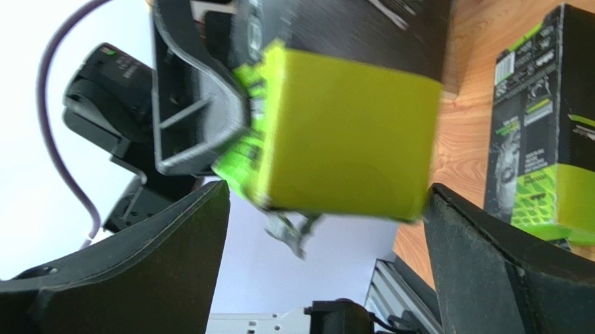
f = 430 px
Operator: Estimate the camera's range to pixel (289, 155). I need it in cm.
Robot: approximately 12.0cm
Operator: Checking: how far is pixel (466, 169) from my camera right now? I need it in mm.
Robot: approximately 543mm
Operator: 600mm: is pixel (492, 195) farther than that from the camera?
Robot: no
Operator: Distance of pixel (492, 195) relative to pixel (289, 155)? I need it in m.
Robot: approximately 0.303m
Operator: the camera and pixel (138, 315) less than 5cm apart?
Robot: no
